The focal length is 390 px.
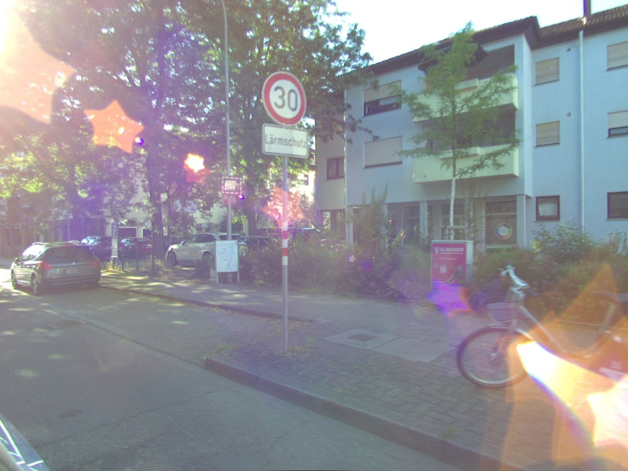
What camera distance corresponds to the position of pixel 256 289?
927cm

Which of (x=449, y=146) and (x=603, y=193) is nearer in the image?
(x=449, y=146)

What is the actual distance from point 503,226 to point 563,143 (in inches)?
168

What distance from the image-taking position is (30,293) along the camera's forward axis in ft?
37.7

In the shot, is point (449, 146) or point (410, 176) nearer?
point (449, 146)

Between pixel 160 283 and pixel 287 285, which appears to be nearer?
pixel 287 285

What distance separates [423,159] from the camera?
1778 centimetres

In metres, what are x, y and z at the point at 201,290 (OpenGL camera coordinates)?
(-2.77, -1.30, -9.58)

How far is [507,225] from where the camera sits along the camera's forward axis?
18569mm

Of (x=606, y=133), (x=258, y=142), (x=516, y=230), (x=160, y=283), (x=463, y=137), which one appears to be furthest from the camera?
(x=516, y=230)

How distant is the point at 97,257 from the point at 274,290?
22.0ft

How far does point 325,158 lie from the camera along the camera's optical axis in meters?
24.9

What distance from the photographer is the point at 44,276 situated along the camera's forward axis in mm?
11126

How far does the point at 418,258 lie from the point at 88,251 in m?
9.90

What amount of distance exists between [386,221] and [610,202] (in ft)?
37.1

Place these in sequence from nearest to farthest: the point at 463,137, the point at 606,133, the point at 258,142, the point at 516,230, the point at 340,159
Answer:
the point at 258,142 → the point at 463,137 → the point at 606,133 → the point at 516,230 → the point at 340,159

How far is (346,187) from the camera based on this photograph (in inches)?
845

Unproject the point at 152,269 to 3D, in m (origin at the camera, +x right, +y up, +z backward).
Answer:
(-6.82, -1.37, -16.54)

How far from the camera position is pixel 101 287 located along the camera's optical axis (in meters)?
12.0

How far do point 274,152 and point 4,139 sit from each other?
10.2 meters

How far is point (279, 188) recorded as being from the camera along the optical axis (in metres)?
25.2

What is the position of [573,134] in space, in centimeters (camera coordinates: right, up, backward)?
(1120, 422, -1687)

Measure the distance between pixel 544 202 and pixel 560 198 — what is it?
642mm
